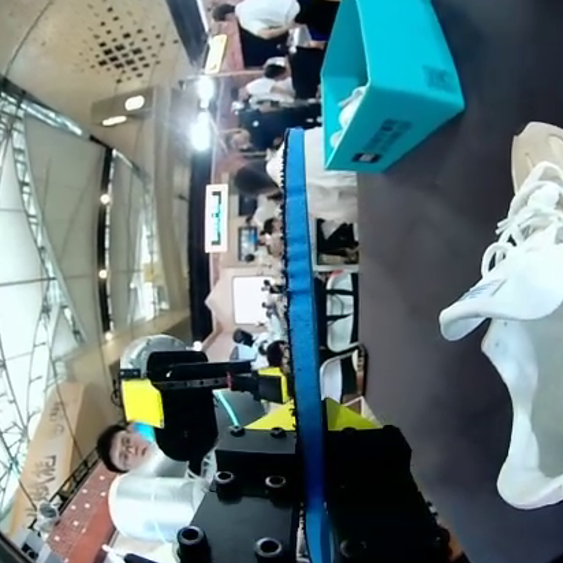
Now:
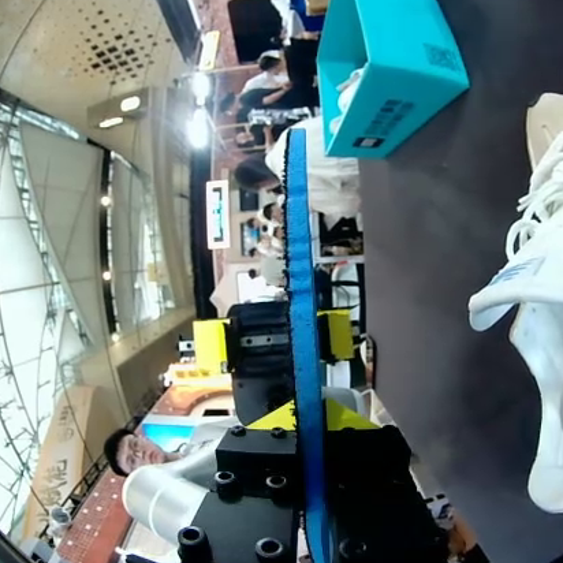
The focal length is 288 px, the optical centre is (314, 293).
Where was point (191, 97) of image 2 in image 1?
[196, 100]
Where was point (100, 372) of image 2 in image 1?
[92, 369]
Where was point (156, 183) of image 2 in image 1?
[156, 184]
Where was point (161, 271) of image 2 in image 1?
[158, 272]
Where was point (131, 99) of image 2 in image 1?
[136, 98]
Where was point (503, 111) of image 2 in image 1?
[496, 134]
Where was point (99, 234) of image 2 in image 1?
[97, 232]
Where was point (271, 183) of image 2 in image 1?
[270, 190]
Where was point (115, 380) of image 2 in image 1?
[107, 378]
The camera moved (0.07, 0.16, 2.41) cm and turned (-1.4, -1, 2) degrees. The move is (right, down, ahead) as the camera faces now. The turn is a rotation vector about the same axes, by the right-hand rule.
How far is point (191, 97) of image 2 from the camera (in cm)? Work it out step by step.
Match in image 1: (196, 100)
Lens distortion: too large to triangulate
Estimated depth ≈ 470.9 cm
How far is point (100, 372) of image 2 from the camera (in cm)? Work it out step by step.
Match in image 1: (92, 369)
Lens distortion: too large to triangulate
Estimated depth ≈ 413.3 cm
